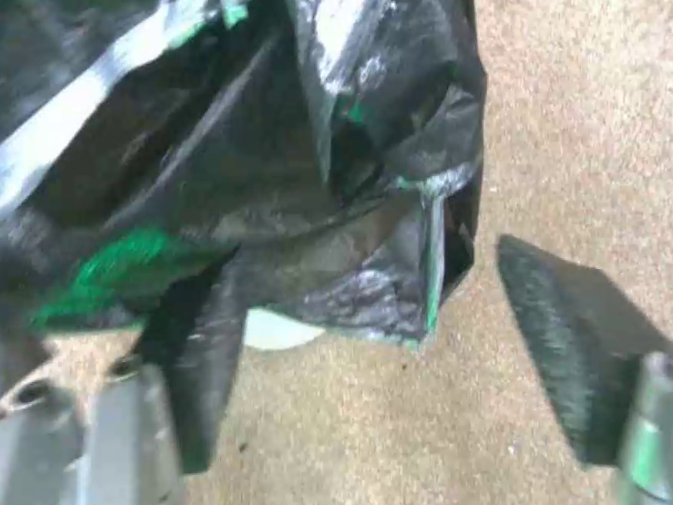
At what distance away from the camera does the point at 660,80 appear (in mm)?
345

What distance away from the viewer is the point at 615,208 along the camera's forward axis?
0.331 metres

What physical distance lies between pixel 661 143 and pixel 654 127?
1.2cm

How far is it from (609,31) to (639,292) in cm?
18.4

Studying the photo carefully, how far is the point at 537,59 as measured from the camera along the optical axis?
0.376m

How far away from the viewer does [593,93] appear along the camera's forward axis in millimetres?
356

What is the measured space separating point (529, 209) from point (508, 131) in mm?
59

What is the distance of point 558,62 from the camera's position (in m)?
0.370

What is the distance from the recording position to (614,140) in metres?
0.343

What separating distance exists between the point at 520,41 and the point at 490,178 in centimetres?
11.0

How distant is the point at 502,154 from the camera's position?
0.364 m

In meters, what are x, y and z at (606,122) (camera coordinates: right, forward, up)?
(0.236, 0.348, 0.085)

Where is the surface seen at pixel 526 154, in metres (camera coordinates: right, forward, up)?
(0.170, 0.359, 0.066)

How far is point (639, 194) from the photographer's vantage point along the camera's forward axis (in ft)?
1.079

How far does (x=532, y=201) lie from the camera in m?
0.348

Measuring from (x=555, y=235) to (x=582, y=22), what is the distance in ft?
0.531

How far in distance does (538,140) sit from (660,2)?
0.149 meters

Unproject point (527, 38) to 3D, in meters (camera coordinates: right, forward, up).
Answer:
(0.183, 0.383, 0.154)
